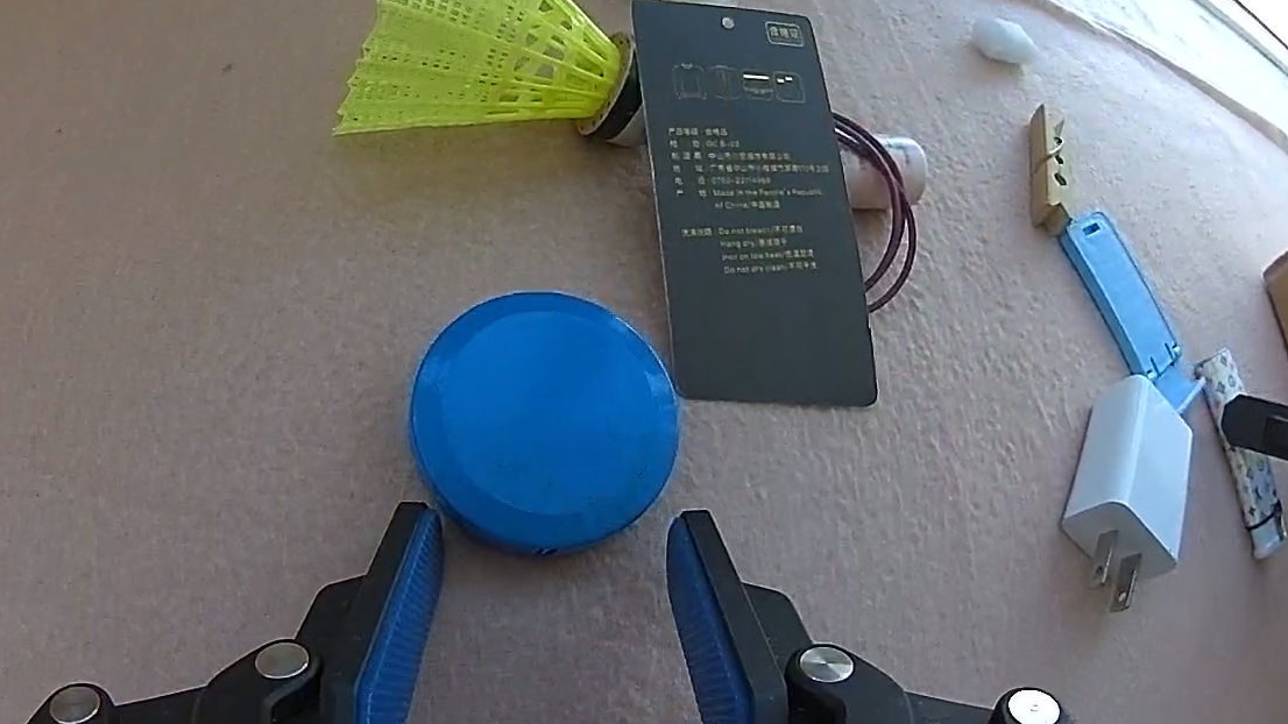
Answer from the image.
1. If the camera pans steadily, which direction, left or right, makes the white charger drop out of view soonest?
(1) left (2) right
(1) left
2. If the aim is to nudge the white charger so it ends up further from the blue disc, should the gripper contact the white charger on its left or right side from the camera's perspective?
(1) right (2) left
(2) left
